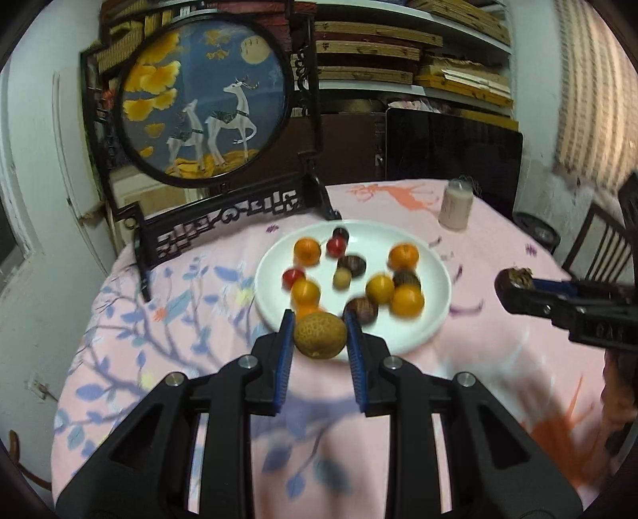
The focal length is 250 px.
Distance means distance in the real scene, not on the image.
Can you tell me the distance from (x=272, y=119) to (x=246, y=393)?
42.4 centimetres

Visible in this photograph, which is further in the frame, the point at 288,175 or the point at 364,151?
the point at 364,151

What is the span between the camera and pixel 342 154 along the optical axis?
110.2cm

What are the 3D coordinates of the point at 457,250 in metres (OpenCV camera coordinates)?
(0.248, -0.006, 0.392)

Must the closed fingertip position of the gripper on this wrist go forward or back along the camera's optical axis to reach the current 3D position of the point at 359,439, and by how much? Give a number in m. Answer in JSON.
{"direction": "forward", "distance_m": 0.043}

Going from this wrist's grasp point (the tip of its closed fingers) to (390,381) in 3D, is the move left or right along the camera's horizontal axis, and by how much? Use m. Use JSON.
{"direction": "right", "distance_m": 0.024}

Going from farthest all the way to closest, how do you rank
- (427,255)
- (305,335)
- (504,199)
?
(504,199) > (427,255) > (305,335)

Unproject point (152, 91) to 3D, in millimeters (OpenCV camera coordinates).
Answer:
(-244, -236, 236)

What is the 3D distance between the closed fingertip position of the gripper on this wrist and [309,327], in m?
0.021

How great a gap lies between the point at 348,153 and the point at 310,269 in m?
0.908

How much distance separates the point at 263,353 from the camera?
0.087 m

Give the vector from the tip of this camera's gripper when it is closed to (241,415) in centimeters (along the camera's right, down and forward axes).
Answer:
(-2.1, 1.0, -7.6)

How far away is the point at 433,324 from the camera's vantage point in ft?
0.770

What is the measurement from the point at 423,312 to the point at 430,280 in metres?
0.057

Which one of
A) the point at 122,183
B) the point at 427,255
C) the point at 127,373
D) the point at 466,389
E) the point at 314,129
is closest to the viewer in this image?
the point at 466,389

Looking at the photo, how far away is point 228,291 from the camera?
1.083ft

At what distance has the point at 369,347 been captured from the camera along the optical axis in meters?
0.091

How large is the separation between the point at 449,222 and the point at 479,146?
108.9 centimetres

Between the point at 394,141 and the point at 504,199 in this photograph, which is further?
the point at 504,199

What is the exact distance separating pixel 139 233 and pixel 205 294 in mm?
162

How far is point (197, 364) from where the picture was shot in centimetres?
23.6

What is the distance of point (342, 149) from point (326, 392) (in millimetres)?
1082

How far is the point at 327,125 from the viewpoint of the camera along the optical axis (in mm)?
1024

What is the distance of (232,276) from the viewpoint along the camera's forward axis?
1.166 feet

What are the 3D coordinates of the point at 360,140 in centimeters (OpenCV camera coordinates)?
(19.8, -54.0, 107.6)

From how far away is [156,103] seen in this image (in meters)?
0.250

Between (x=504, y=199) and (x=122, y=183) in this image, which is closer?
(x=122, y=183)
